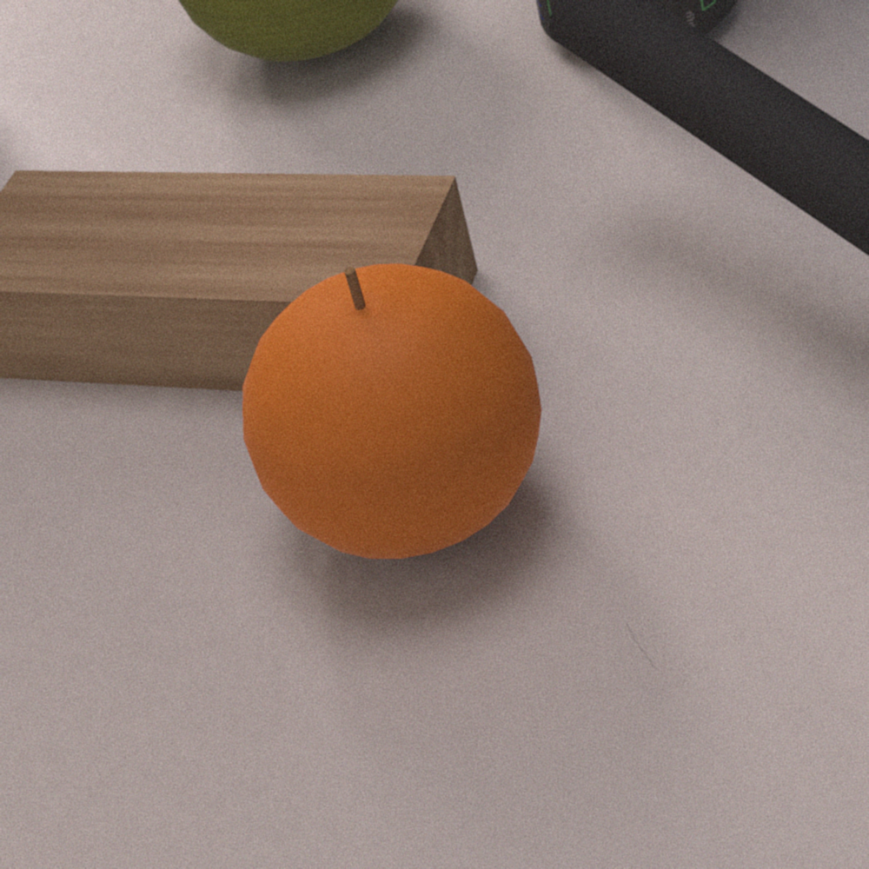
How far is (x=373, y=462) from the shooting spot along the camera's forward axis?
426 mm

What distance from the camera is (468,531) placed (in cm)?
44.7

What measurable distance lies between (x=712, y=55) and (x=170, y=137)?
0.689ft

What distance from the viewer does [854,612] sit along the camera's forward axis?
0.428 meters

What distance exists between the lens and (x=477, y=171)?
0.575 m

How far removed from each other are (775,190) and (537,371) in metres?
0.079

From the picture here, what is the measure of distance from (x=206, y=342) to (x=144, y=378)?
0.027m

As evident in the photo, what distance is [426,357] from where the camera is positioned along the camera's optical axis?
0.427m

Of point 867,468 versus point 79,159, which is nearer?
point 867,468

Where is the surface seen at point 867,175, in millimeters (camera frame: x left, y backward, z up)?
(-97, -444, 58)

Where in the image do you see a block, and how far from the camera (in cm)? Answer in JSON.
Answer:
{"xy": [195, 264], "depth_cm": 51.5}

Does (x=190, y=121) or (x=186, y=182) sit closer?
(x=186, y=182)

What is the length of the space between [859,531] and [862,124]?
15.5cm

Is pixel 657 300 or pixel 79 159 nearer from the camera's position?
pixel 657 300

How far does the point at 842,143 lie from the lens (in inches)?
17.74

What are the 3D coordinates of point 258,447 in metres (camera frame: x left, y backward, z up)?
(0.039, -0.442, -0.003)

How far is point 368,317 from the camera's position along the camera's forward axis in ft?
1.421

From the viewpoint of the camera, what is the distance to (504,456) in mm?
437
